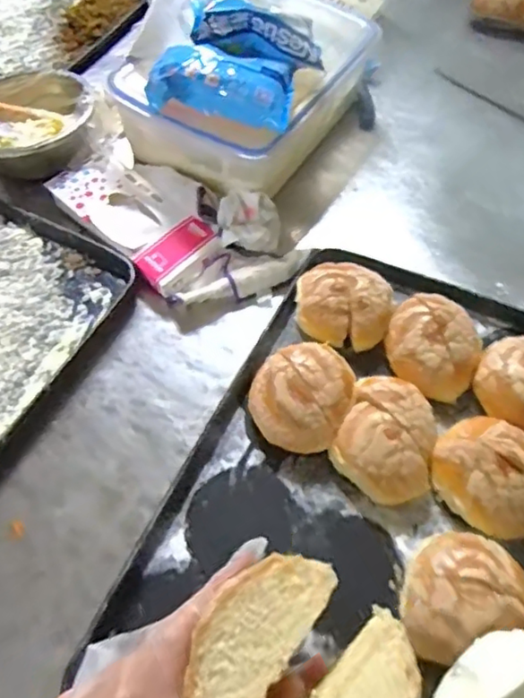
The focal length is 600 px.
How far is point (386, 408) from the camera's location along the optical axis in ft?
2.248

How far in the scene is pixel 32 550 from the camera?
0.690m

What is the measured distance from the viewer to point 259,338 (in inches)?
31.32

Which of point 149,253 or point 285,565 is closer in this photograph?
point 285,565

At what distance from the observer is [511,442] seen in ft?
2.172

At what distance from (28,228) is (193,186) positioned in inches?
9.69

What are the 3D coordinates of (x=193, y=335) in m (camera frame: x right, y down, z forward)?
(-0.088, -0.022, 0.812)

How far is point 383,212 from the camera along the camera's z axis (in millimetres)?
915

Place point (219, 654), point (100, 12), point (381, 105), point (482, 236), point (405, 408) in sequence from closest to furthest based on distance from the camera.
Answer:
1. point (219, 654)
2. point (405, 408)
3. point (482, 236)
4. point (381, 105)
5. point (100, 12)

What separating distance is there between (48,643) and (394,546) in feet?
1.138

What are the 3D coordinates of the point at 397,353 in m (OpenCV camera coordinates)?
(0.167, 0.003, 0.744)

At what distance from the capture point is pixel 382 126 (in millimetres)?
996

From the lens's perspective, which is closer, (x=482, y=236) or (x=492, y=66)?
(x=482, y=236)

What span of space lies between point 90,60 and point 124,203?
41.3cm

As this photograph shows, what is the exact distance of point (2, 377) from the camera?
760mm

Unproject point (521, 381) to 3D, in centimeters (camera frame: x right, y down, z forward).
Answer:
(29.9, 3.5, 69.2)

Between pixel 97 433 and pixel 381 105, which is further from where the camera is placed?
pixel 381 105

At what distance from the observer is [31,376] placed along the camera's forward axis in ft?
2.520

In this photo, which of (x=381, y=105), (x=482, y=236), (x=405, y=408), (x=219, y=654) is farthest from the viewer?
(x=381, y=105)

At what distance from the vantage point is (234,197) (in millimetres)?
851

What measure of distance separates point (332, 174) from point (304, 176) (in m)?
0.048

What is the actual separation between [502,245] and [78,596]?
69.1cm

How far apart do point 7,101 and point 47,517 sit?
2.142 feet
